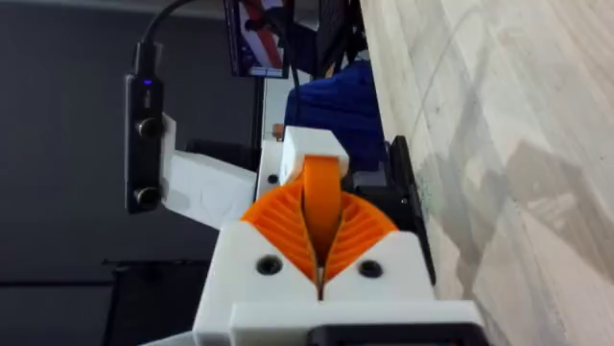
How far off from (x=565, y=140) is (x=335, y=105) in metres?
1.335

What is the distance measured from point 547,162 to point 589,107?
43 millimetres

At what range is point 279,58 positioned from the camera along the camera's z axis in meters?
2.111

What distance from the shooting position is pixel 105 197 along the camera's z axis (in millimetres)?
1810

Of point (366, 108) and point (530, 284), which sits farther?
point (366, 108)

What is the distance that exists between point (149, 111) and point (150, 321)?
1475 mm

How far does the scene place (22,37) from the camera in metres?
2.214

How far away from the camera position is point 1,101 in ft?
6.577

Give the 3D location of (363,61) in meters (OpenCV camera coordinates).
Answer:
(0.237, -0.486, 1.605)

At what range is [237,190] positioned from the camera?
0.943ft

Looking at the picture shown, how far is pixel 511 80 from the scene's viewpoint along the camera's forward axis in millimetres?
267

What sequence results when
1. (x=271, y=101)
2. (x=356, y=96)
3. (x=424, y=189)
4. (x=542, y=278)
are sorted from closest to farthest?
(x=542, y=278)
(x=424, y=189)
(x=356, y=96)
(x=271, y=101)

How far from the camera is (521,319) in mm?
247

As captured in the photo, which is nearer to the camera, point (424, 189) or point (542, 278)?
point (542, 278)

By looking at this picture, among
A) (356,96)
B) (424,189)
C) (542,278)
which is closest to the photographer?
(542,278)

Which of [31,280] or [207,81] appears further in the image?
[207,81]

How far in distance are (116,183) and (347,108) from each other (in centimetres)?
127.4

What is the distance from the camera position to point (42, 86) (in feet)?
6.810

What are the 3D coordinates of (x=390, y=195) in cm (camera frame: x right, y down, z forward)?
(9.6, 3.3, 42.4)

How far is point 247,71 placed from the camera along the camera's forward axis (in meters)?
2.166

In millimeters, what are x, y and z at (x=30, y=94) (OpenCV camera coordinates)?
(-1638, -429, 2041)

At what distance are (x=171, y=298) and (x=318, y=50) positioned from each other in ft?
3.938

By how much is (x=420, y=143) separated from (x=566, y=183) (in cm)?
21.4
